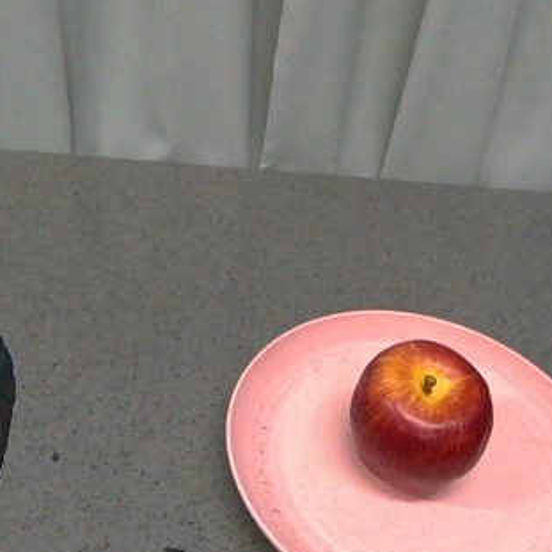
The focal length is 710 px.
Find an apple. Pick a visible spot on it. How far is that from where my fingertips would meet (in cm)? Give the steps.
Where the fingertips would meet: pixel (308, 362), depth: about 10.2 cm
Apple: pixel (421, 414), depth: about 37.8 cm
Ahead = object depth - fingertip depth = 37.8 - 10.2 = 27.6 cm
Right of the fingertips: about 8.9 cm
Down from the fingertips: about 7.8 cm
Total distance = sqrt(ahead^2 + right^2 + down^2) = sqrt(27.6^2 + 8.9^2 + 7.8^2) = 30.0 cm
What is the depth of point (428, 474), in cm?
37.9
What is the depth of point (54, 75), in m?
0.714
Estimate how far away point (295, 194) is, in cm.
70.7
